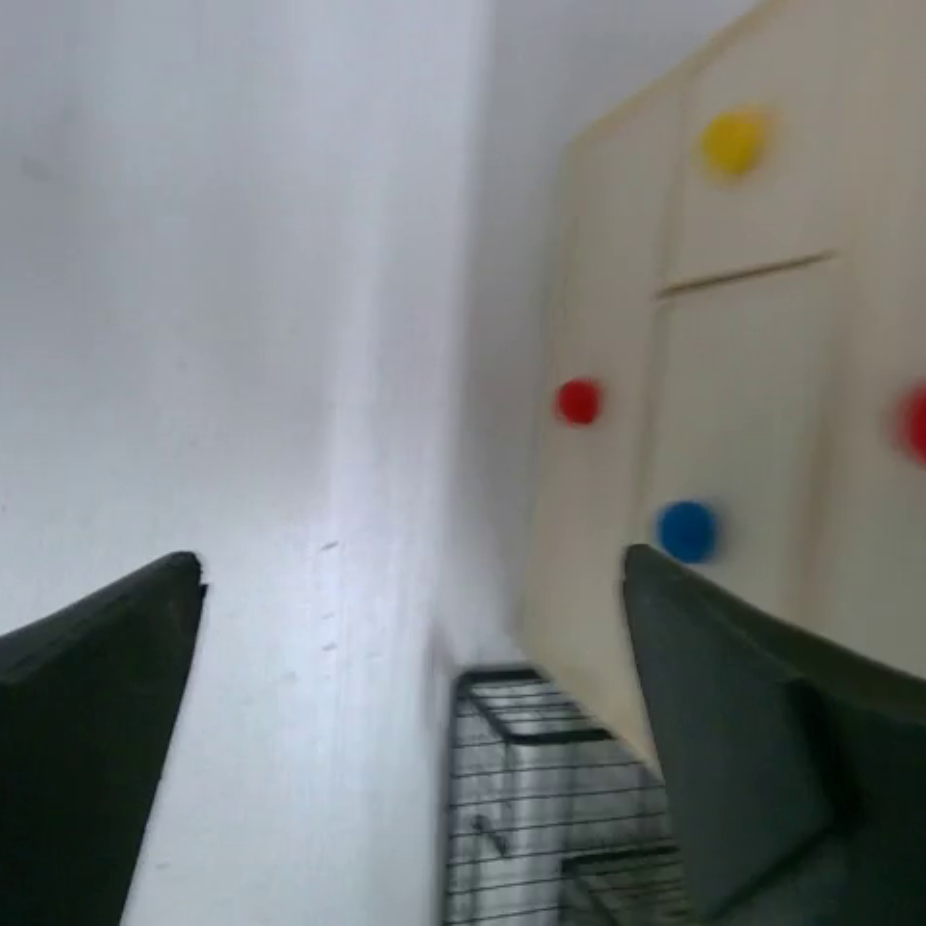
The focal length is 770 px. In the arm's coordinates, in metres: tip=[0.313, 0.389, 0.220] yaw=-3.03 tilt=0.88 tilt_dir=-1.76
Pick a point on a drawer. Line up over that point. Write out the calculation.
Drawer: at (766, 95)
Going straight down, the gripper lands at: (280, 498)
Gap right in the picture: about 0.115 m
Gap up in the picture: about 0.119 m
Picture right, in the arm's axes = (cos(yaw), sin(yaw)) = (cos(-3.03), sin(-3.03)) = (-0.994, -0.111)
Picture up, in the arm's axes = (-sin(yaw), cos(yaw)) = (0.111, -0.994)
Move = gap right * picture right + gap up * picture up = 0.115 * (-0.994, -0.111) + 0.119 * (0.111, -0.994) = (-0.101, -0.131) m
New position = tip + move = (0.313, 0.389) + (-0.101, -0.131) = (0.212, 0.258) m
Distance to move = sqrt((-0.101)^2 + (-0.131)^2) = 0.165 m
Lined up before the move (within 0.02 m)? 0.165 >= 0.02, so no
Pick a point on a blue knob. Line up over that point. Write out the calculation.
Blue knob: at (689, 529)
Going straight down, the gripper lands at: (280, 498)
Gap right in the picture: about 0.101 m
Gap up in the picture: about -0.003 m
Picture right, in the arm's axes = (cos(yaw), sin(yaw)) = (cos(-3.03), sin(-3.03)) = (-0.994, -0.111)
Picture up, in the arm's axes = (-sin(yaw), cos(yaw)) = (0.111, -0.994)
Move = gap right * picture right + gap up * picture up = 0.101 * (-0.994, -0.111) + (-0.003) * (0.111, -0.994) = (-0.101, -0.008) m
New position = tip + move = (0.313, 0.389) + (-0.101, -0.008) = (0.212, 0.381) m
Distance to move = sqrt((-0.101)^2 + (-0.008)^2) = 0.101 m
Lined up before the move (within 0.02 m)? 0.101 >= 0.02, so no
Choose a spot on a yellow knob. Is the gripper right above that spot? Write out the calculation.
Yellow knob: at (732, 143)
Going straight down, the gripper lands at: (280, 498)
Gap right in the picture: about 0.113 m
Gap up in the picture: about 0.110 m
Picture right, in the arm's axes = (cos(yaw), sin(yaw)) = (cos(-3.03), sin(-3.03)) = (-0.994, -0.111)
Picture up, in the arm's axes = (-sin(yaw), cos(yaw)) = (0.111, -0.994)
Move = gap right * picture right + gap up * picture up = 0.113 * (-0.994, -0.111) + 0.110 * (0.111, -0.994) = (-0.100, -0.122) m
New position = tip + move = (0.313, 0.389) + (-0.100, -0.122) = (0.213, 0.267) m
Distance to move = sqrt((-0.100)^2 + (-0.122)^2) = 0.158 m
Lined up (within 0.02 m)? 0.158 >= 0.02, so no
